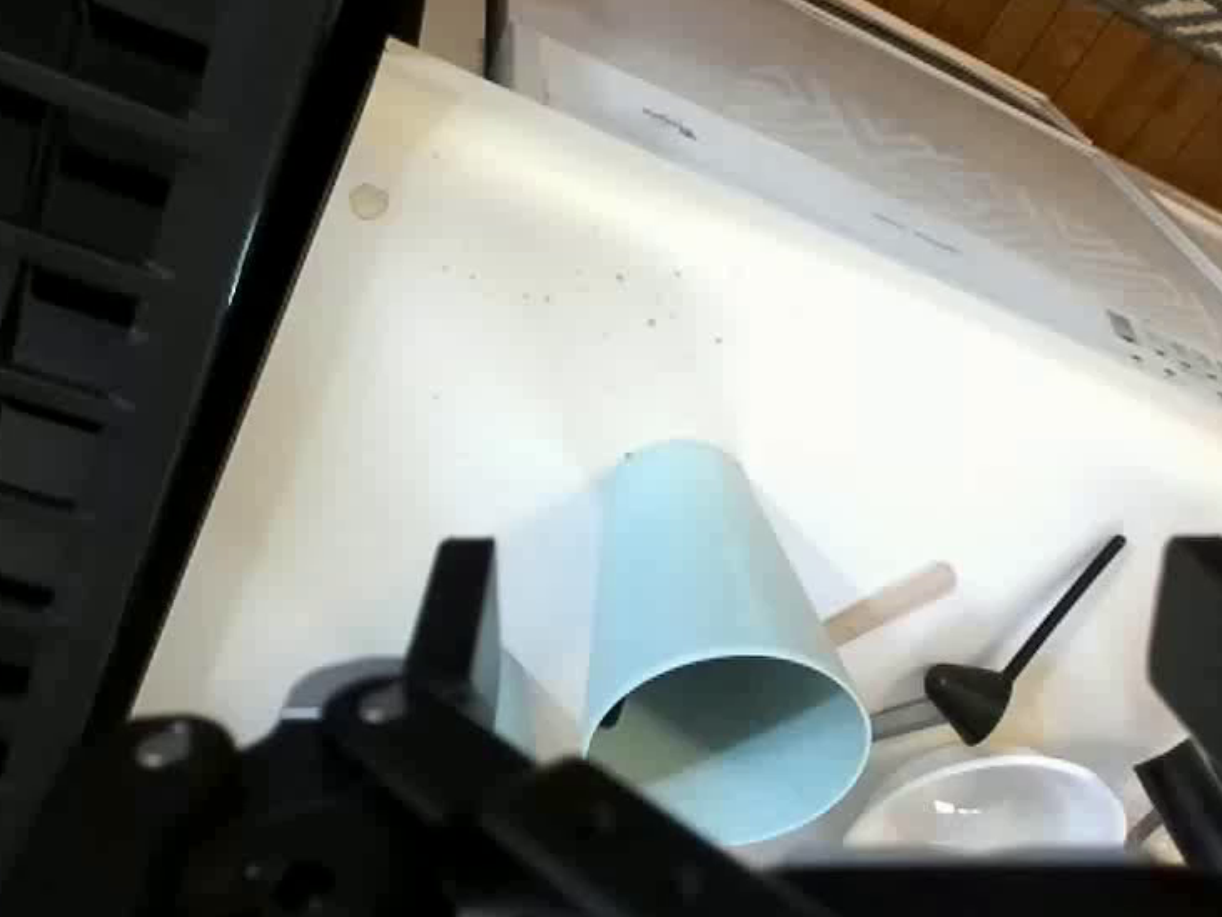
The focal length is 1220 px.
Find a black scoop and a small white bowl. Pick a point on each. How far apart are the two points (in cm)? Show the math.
Black scoop: at (970, 695), depth ~ 52.9 cm
Small white bowl: at (990, 802), depth ~ 59.0 cm
Gap across the image ~ 7.1 cm
Depth gap = 59.0 - 52.9 = 6.1 cm
Straight-line distance = sqrt(gap across the image**2 + depth gap**2) = sqrt(7.1**2 + 6.1**2) = 9.4 cm
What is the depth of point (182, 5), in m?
0.349
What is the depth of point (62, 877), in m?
0.092
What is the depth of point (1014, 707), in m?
0.562
